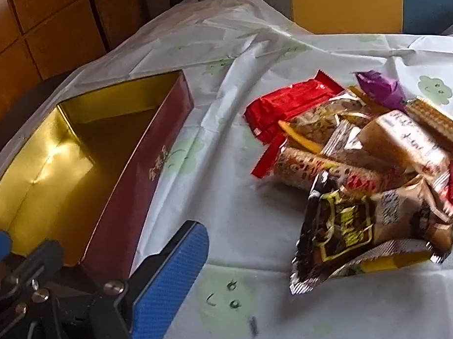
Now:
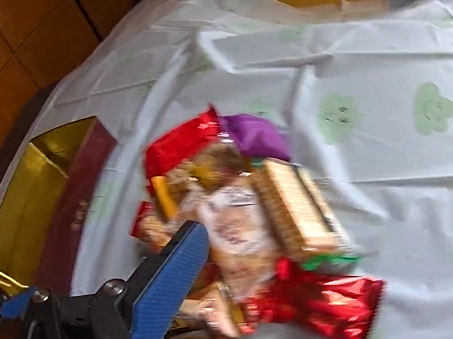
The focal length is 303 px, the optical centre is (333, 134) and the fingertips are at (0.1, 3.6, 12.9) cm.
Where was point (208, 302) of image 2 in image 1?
[420, 188]
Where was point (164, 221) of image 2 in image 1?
[309, 151]
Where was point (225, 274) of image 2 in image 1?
[419, 170]
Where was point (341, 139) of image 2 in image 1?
[444, 102]
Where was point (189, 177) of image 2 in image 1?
[329, 116]
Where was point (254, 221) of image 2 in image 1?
[423, 136]
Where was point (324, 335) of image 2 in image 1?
out of view
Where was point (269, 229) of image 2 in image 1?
[436, 141]
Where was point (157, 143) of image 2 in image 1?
[265, 98]
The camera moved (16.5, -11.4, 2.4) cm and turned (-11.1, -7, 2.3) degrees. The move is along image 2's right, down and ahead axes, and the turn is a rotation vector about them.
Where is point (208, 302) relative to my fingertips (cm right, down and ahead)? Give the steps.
Same point in image 1: (420, 188)
Lens distortion: too large to triangulate
Depth ≈ 16.3 cm
Right of the camera ≈ -8.2 cm
Down from the camera ≈ 11.0 cm
From the fingertips = (right, down, depth) - fingertips = (-8.2, 11.0, 16.3) - (0.1, 3.6, 12.9) = (-8.3, 7.4, 3.4) cm
Between the fingers? no
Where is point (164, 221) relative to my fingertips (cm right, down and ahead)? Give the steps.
Same point in image 1: (309, 151)
Lens distortion: too large to triangulate
Depth ≈ 23.8 cm
Right of the camera ≈ -15.6 cm
Down from the camera ≈ 8.0 cm
From the fingertips = (right, down, depth) - fingertips = (-15.6, 8.0, 23.8) - (0.1, 3.6, 12.9) = (-15.7, 4.4, 10.9) cm
Between the fingers? no
